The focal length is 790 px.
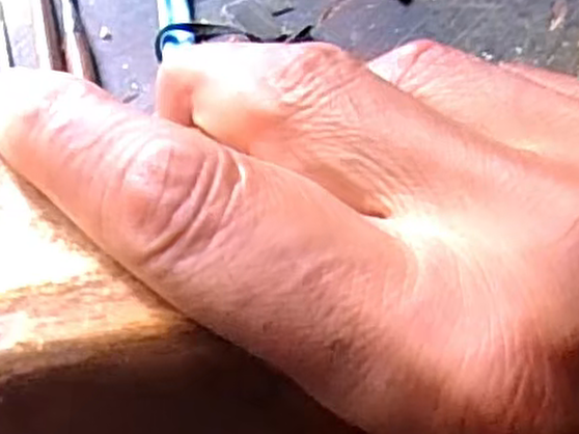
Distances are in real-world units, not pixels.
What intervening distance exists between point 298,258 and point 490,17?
0.47m

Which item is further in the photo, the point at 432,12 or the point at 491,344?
the point at 432,12

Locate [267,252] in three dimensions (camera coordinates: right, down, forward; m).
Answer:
(-0.003, 0.005, 0.101)

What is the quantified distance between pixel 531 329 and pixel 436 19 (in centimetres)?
46.3

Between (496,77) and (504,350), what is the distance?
5.9 cm

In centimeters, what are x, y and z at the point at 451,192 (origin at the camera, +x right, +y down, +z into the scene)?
(2.3, -0.3, 11.2)

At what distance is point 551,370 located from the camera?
93 mm

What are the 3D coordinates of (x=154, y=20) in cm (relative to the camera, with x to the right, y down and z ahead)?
(-9.0, -13.1, 52.4)

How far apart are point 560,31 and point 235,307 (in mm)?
478

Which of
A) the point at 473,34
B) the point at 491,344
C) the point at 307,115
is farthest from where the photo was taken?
the point at 473,34

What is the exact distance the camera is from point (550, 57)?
0.51m

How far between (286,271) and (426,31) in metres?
0.45

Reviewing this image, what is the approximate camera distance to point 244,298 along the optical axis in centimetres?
10.0

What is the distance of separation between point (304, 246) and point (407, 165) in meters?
0.02

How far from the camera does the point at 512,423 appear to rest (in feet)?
0.30

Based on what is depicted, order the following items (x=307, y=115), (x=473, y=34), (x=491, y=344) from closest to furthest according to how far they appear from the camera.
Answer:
(x=491, y=344) < (x=307, y=115) < (x=473, y=34)

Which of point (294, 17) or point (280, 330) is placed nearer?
point (280, 330)

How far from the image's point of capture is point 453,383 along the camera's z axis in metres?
0.09

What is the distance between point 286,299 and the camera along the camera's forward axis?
99 millimetres

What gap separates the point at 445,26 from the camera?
20.69 inches

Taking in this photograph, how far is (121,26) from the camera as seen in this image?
52.5cm

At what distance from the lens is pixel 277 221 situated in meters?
0.10

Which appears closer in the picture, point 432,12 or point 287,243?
point 287,243
